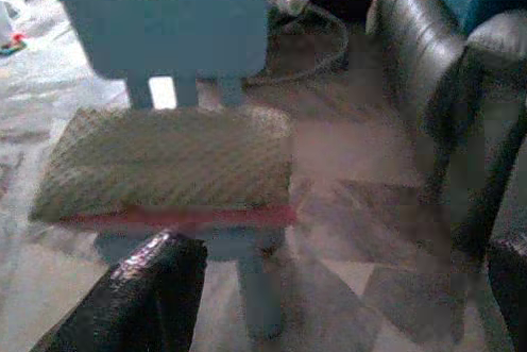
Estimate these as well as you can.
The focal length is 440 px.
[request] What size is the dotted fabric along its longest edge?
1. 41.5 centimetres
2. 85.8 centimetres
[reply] 1. 41.5 centimetres
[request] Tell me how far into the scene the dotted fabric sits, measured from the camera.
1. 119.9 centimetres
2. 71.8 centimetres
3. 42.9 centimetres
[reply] 2. 71.8 centimetres
